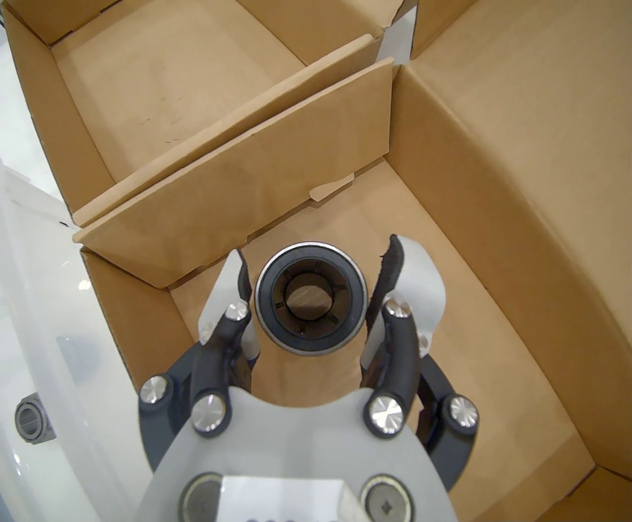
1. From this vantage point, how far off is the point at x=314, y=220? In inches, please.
approx. 7.1 in
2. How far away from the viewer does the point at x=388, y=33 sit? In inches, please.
approx. 5.3 in
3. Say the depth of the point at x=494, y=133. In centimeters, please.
approx. 10.9 cm
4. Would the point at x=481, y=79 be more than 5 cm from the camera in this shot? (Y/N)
Y
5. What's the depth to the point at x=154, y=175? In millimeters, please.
approx. 121 mm
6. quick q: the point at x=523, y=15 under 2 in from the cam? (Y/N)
N
